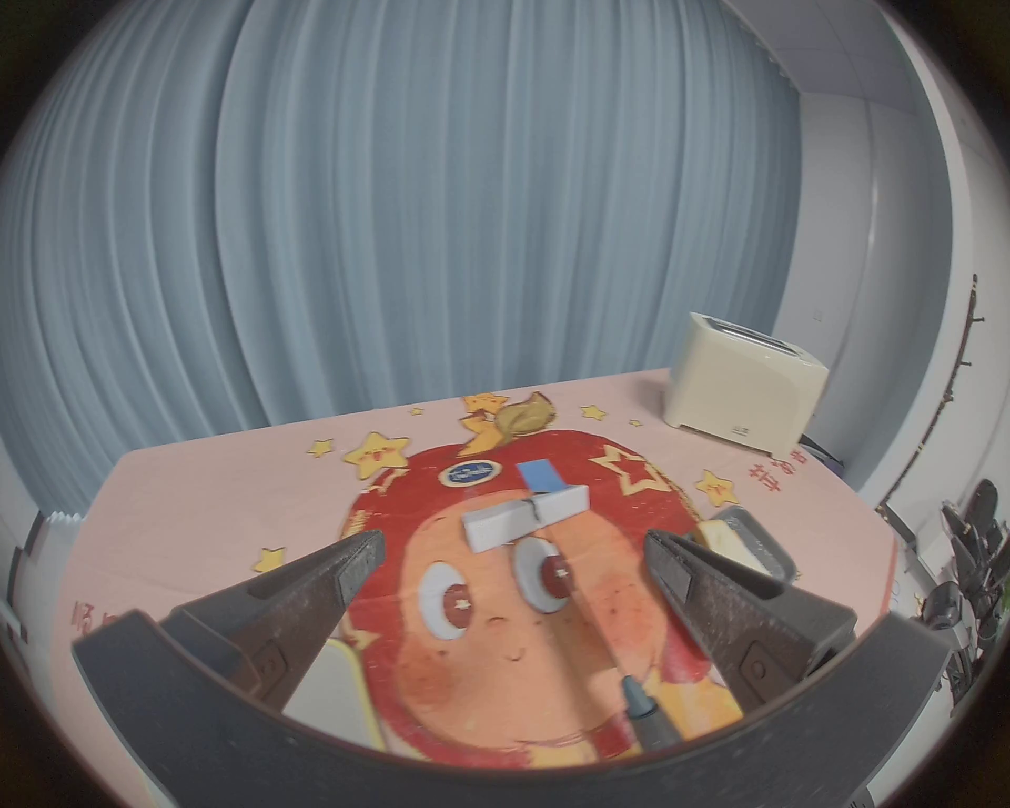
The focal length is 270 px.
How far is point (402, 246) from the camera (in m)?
0.681
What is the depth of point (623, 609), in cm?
17.3
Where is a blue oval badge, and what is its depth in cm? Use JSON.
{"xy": [471, 472], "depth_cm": 29.5}
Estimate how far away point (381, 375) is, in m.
0.872
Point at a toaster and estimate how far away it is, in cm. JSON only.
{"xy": [741, 385], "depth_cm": 30.5}
